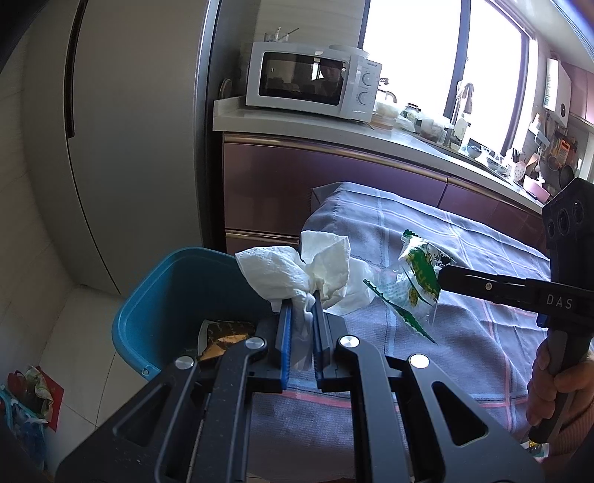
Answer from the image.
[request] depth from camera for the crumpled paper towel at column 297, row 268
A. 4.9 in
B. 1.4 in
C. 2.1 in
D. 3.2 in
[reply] A
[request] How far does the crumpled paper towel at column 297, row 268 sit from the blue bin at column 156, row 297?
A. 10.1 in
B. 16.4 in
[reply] A
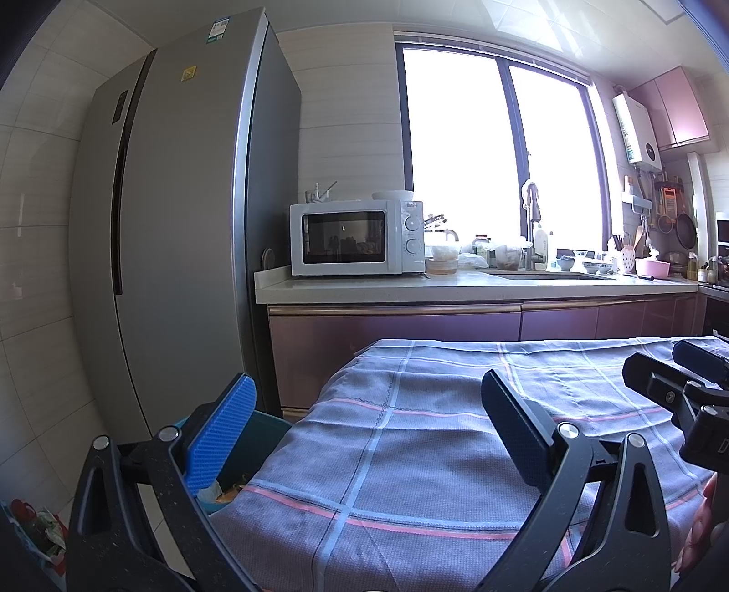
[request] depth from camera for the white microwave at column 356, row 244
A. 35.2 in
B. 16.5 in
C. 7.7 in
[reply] A
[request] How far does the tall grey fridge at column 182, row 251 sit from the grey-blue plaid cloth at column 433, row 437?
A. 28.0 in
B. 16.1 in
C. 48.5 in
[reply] A
